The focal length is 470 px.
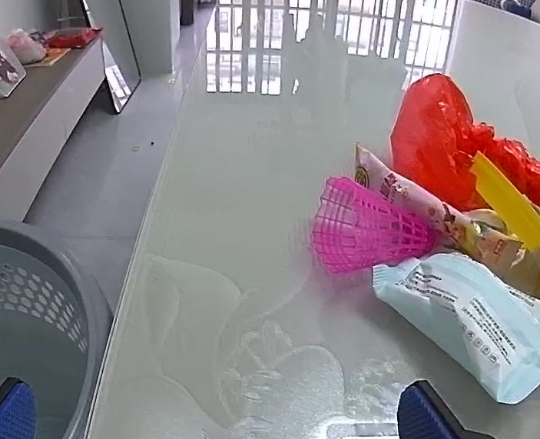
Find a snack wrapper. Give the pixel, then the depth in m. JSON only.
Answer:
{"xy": [402, 193], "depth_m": 0.281}

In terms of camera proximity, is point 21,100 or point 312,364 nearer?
point 312,364

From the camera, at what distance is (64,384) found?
0.372 meters

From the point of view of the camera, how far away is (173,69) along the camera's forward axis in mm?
2414

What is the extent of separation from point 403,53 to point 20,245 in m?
0.527

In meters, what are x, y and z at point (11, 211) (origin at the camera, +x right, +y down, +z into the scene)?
(-0.630, -0.029, 1.030)

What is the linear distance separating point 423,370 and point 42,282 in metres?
0.263

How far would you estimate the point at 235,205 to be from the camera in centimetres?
30.8

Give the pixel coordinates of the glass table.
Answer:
(279, 99)

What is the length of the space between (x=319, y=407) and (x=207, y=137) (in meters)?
0.243

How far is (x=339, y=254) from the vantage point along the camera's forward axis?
0.824 ft

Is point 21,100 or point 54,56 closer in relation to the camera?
point 21,100

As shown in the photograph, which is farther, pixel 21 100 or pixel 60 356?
pixel 21 100

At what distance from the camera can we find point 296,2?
782mm

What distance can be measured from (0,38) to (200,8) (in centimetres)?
233.8

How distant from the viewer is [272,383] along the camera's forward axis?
0.208 metres

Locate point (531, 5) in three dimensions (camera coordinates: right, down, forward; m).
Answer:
(1.776, -1.435, 2.561)

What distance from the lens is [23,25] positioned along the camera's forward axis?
1.564m

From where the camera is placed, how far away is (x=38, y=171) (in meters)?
1.204
